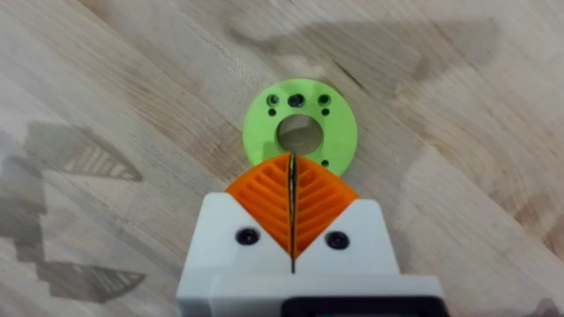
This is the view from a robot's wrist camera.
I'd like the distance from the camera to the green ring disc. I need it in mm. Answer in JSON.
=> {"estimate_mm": 237}
